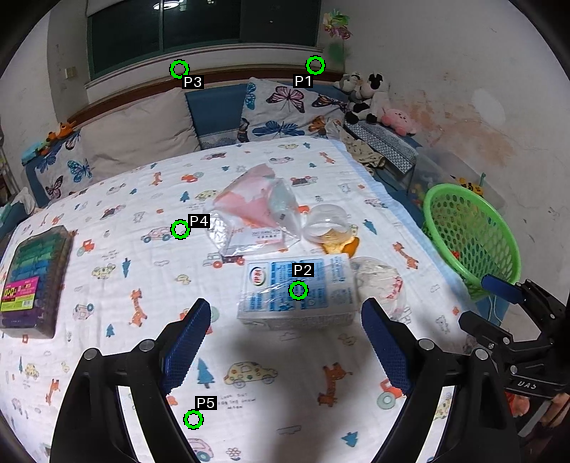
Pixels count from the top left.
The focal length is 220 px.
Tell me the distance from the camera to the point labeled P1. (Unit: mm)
About 1502 millimeters from the camera.
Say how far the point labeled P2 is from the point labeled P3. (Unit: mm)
I'd say 1887 millimeters.
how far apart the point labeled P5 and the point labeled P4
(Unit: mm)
The distance is about 253 millimeters.
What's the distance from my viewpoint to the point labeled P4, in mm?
The depth is 300 millimeters.
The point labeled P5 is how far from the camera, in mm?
I'd say 146 millimeters.
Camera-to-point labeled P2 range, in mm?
194 millimeters.
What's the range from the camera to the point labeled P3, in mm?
The camera is 1162 millimeters from the point labeled P3.
